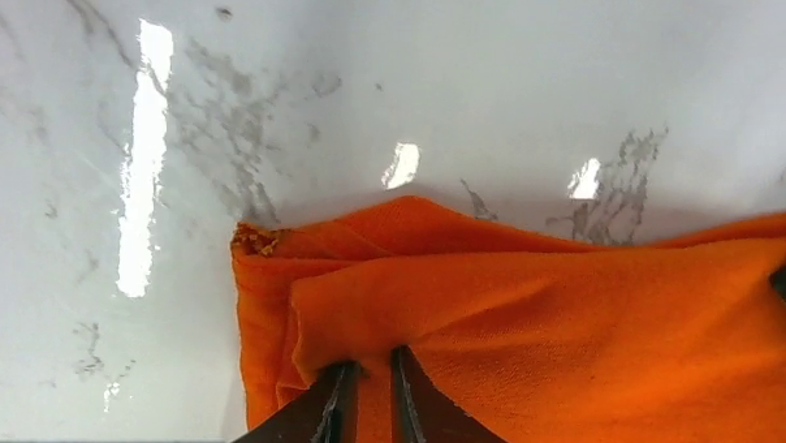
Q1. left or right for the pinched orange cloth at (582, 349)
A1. Right.

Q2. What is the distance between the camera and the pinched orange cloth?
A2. 15.0 cm.

